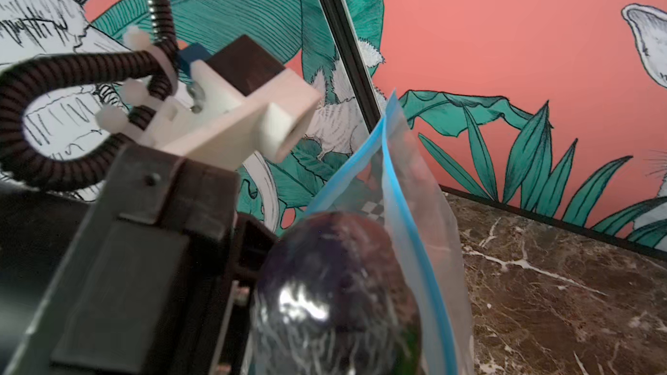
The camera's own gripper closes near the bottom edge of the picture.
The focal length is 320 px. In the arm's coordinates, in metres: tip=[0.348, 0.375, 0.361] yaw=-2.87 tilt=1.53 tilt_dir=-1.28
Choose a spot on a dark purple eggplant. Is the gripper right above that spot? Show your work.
Dark purple eggplant: at (329, 337)
Where the gripper would land: below the image
Gap right in the image: about 0.012 m
Gap up in the image: about -0.020 m, ignoring height (the point only appears above the landing spot because of the viewpoint)
Image right, in the arm's axes = (cos(yaw), sin(yaw)) = (cos(-2.87), sin(-2.87)) = (-0.963, -0.268)
Image up, in the arm's axes = (-sin(yaw), cos(yaw)) = (0.268, -0.963)
Move = gap right * image right + gap up * image up = 0.012 * (-0.963, -0.268) + (-0.020) * (0.268, -0.963) = (-0.017, 0.016) m
Target = tip + move = (0.348, 0.375) + (-0.017, 0.016) = (0.331, 0.391) m
Distance to move = sqrt((-0.017)^2 + 0.016^2) = 0.023 m
Lined up (within 0.02 m)? 0.023 >= 0.02, so no
